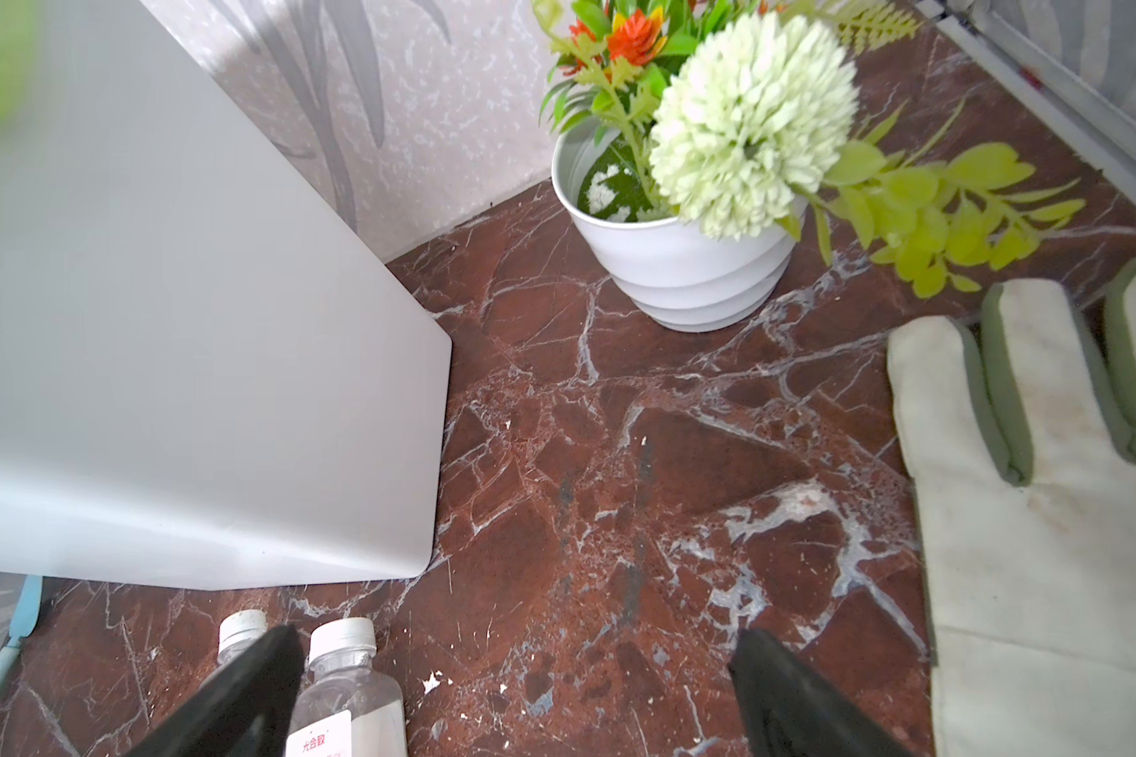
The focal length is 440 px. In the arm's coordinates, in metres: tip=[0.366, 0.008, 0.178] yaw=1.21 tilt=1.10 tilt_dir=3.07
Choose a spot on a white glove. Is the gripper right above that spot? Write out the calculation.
White glove: at (1017, 543)
Where the gripper would land: (667, 669)
Offset right in the image ≈ 0.144 m
Offset up in the image ≈ 0.037 m
Image right, in the arm's axes = (cos(yaw), sin(yaw)) = (cos(1.21), sin(1.21)) = (0.353, 0.936)
Image up, in the arm's axes = (-sin(yaw), cos(yaw)) = (-0.936, 0.353)
Move = offset right * image right + offset up * image up = 0.144 * (0.353, 0.936) + 0.037 * (-0.936, 0.353) = (0.016, 0.148) m
New position = tip + move = (0.366, 0.008) + (0.016, 0.148) = (0.382, 0.156) m
Length of the move = sqrt(0.016^2 + 0.148^2) = 0.149 m
Lined up (within 0.02 m)? 0.149 >= 0.02, so no
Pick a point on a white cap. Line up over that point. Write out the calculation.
White cap: at (242, 627)
Where the gripper would land: (667, 669)
Offset right in the image ≈ -0.287 m
Offset up in the image ≈ 0.029 m
Image right, in the arm's axes = (cos(yaw), sin(yaw)) = (cos(1.21), sin(1.21)) = (0.353, 0.936)
Image up, in the arm's axes = (-sin(yaw), cos(yaw)) = (-0.936, 0.353)
Move = offset right * image right + offset up * image up = -0.287 * (0.353, 0.936) + 0.029 * (-0.936, 0.353) = (-0.128, -0.258) m
New position = tip + move = (0.366, 0.008) + (-0.128, -0.258) = (0.238, -0.250) m
Length of the move = sqrt((-0.128)^2 + (-0.258)^2) = 0.288 m
Already lined up (within 0.02 m)? 0.288 >= 0.02, so no
